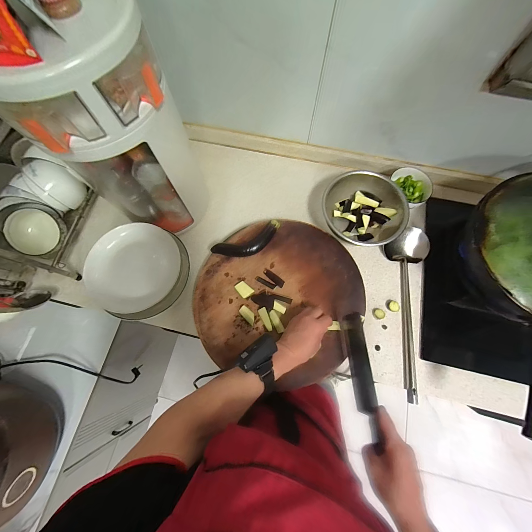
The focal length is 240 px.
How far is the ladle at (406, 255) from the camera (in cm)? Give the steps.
Endpoints: (421, 229), (407, 400)
Real span ~ 40.7 cm
Span in pixels = sqrt((421 - 407)**2 + (400 - 229)**2) = 172 px
Depth = focal length * real span / span in pixels = 240 * 40.7 / 172 = 56.8 cm
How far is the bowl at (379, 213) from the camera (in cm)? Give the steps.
Endpoints: (322, 208), (408, 208)
Real span ~ 22.5 cm
Span in pixels = 408 - 322 = 86 px
Depth = focal length * real span / span in pixels = 240 * 22.5 / 86 = 62.8 cm
